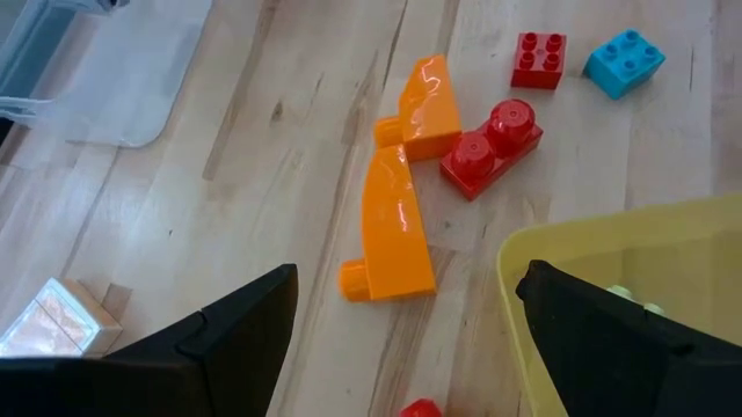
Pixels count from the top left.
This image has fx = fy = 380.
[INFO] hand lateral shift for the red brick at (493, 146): right by 2.5 inches
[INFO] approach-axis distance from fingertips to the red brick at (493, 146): 5.4 inches
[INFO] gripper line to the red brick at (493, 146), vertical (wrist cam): up by 0.6 inches
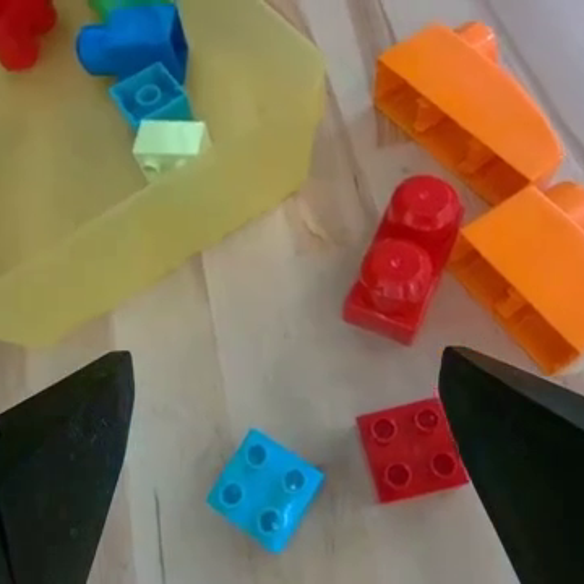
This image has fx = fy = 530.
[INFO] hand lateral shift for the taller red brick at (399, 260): right by 1.8 inches
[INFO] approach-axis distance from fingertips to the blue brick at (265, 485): 2.2 inches
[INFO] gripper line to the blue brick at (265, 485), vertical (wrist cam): down by 3.0 inches
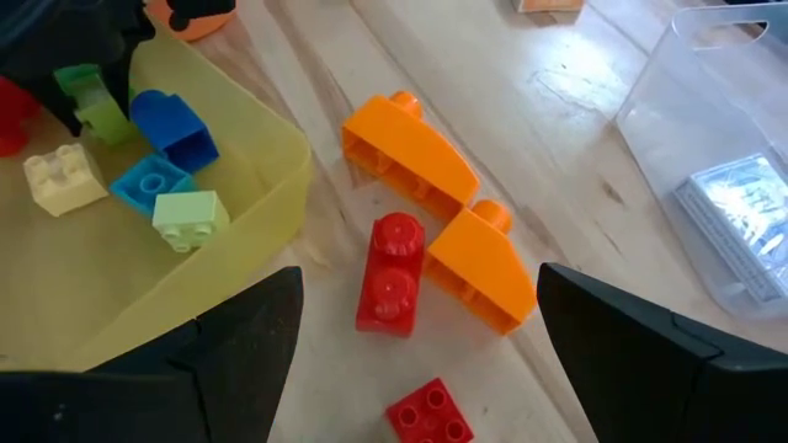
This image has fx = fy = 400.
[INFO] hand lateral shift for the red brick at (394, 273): left by 0.4 inches
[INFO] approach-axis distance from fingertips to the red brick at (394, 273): 3.4 inches
